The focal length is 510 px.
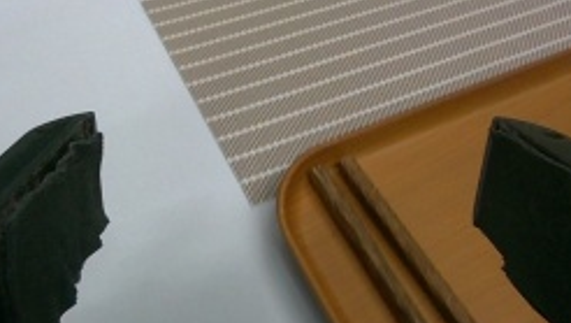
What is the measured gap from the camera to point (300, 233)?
0.651 feet

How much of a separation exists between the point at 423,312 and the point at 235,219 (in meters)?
0.077

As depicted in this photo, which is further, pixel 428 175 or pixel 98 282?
pixel 428 175

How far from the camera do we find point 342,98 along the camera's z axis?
0.248m

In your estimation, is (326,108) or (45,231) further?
(326,108)

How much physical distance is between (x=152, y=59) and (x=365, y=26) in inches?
4.69

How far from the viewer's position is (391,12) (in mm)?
291

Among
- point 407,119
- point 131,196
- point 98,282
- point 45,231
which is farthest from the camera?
point 407,119

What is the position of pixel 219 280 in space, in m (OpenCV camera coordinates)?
(-0.025, 0.044, 0.190)

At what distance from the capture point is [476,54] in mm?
273

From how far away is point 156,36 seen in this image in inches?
10.52

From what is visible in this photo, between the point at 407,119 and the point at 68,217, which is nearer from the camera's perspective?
the point at 68,217

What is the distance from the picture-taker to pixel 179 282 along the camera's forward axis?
0.618 ft

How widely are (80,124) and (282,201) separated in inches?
4.47

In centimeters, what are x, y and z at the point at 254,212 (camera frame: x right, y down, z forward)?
(-1.3, 2.1, 20.8)

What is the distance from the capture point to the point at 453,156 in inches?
8.97

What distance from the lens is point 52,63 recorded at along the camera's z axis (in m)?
0.249

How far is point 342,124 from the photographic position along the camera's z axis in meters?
0.239

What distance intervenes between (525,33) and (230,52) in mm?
164

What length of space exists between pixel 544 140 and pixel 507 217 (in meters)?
0.015

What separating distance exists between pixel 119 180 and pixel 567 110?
21.1 cm

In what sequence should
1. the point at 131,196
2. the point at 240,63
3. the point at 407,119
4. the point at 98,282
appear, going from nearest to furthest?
the point at 98,282 → the point at 131,196 → the point at 407,119 → the point at 240,63

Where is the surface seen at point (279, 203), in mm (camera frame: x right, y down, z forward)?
(-3, 16, 194)
